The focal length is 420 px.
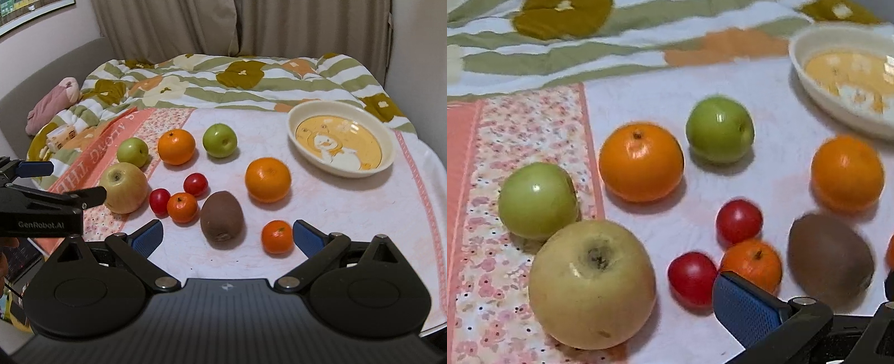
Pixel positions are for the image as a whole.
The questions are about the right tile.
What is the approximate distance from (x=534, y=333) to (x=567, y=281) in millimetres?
62

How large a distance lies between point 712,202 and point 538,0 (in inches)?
36.09

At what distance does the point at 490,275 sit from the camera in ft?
0.865

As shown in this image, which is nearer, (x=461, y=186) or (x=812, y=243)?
(x=812, y=243)

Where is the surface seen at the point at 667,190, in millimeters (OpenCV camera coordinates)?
(-2, 6, 299)

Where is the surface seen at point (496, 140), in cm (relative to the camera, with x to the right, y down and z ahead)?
(-16.0, -3.8, 36.5)

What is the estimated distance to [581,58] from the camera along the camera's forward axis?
816mm

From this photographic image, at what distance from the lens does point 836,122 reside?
38.1cm

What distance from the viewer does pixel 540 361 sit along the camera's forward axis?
0.222 m

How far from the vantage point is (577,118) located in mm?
385

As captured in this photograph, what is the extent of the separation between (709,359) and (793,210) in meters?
0.131

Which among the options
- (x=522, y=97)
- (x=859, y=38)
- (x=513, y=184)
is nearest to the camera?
(x=513, y=184)

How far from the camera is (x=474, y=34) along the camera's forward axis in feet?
2.984

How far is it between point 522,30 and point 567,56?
0.193 meters

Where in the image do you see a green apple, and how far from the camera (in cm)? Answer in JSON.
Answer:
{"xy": [537, 200], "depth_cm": 25.8}

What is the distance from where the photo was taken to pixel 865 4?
122.3 centimetres

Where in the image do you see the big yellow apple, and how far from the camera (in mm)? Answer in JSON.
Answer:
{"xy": [591, 285], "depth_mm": 202}

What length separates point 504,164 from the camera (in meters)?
0.343

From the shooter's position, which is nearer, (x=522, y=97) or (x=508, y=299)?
(x=508, y=299)
